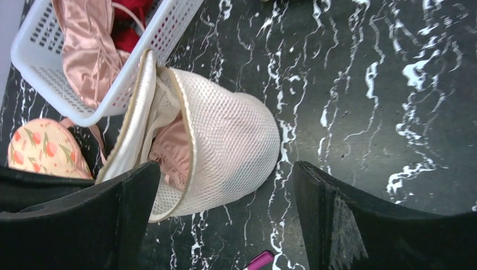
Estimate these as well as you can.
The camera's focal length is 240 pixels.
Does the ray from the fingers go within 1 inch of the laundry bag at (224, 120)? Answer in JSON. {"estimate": false}
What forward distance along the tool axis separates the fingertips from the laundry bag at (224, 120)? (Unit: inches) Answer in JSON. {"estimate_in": 3.7}
